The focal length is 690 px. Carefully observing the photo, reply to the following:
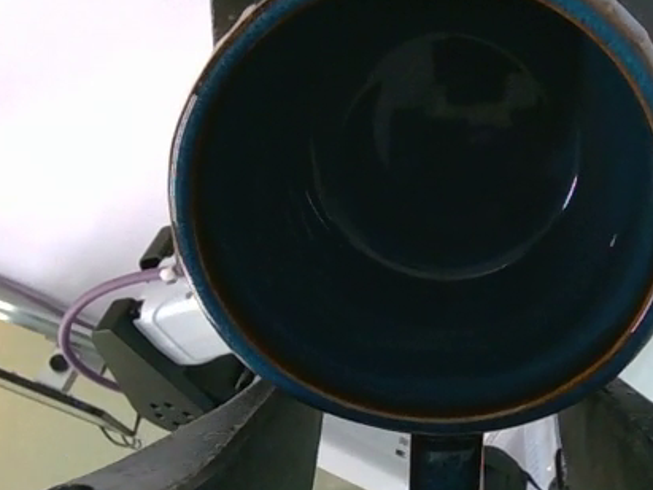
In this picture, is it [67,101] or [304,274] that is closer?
[304,274]

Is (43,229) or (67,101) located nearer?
(67,101)

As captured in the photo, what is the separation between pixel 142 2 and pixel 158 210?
23.8 cm

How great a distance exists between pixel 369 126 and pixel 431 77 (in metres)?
0.015

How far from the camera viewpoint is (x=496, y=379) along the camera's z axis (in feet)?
0.367

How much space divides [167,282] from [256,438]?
0.363 m

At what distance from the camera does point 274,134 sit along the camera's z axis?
0.124m

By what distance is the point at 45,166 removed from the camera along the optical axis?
2.821ft

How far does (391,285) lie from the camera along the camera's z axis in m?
0.133

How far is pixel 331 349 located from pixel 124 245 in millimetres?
814

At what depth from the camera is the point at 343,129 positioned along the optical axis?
0.133 metres

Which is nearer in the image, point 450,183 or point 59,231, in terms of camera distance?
point 450,183

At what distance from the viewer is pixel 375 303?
0.130 meters

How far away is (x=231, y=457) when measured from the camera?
8.8 cm

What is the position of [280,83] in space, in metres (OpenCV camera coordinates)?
(-0.007, -0.026, 0.117)

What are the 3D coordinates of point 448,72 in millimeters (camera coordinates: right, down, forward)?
(23, -32, 128)

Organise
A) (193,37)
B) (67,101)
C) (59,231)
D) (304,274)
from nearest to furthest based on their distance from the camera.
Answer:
(304,274)
(193,37)
(67,101)
(59,231)

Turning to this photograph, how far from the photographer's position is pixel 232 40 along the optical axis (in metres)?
0.095

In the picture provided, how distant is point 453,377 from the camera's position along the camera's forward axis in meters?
0.115

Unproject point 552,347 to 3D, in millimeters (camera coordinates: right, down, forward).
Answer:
(38, 17, 109)

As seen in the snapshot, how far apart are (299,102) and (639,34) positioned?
62 mm

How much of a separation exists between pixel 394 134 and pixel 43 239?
33.81 inches

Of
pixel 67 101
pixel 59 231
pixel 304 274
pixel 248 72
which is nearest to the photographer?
pixel 248 72
